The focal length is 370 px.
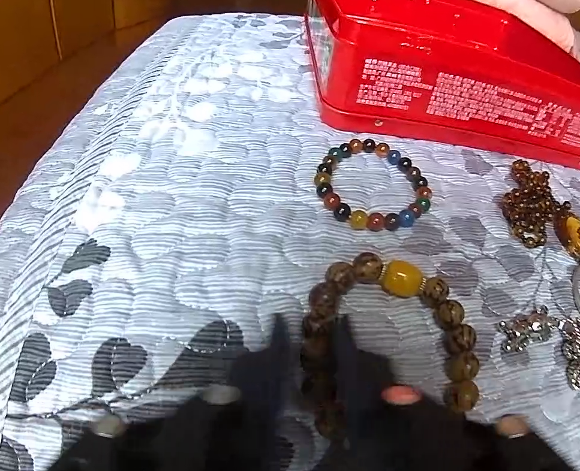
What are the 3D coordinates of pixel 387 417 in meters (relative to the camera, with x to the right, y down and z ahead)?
(0.022, 0.042, 0.074)

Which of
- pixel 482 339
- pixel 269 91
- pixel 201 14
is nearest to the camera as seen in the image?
pixel 482 339

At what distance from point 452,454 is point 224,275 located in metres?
0.104

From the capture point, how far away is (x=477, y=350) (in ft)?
0.418

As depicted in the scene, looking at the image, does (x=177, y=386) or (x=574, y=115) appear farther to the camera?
(x=574, y=115)

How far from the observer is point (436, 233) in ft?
0.551

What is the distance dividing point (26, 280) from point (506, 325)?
206 mm

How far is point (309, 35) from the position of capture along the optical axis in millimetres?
292

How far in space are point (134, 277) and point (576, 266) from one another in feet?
0.735

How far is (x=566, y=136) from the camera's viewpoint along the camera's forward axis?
0.209 meters

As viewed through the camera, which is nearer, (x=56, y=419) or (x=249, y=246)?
(x=56, y=419)

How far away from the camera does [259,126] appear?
0.211 m

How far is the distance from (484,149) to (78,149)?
260mm

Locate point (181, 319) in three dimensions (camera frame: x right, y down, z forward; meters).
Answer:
(-0.040, 0.030, 0.128)

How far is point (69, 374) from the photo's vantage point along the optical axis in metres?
0.107

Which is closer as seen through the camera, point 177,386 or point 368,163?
point 177,386

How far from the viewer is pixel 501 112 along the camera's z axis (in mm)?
200

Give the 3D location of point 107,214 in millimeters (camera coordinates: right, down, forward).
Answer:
(-85, -10, 157)

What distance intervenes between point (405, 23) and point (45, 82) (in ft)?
4.692

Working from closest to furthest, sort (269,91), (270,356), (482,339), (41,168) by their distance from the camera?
1. (270,356)
2. (482,339)
3. (41,168)
4. (269,91)

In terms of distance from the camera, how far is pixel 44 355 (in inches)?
4.30

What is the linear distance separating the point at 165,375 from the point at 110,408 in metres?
0.023

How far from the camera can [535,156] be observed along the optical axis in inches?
8.87
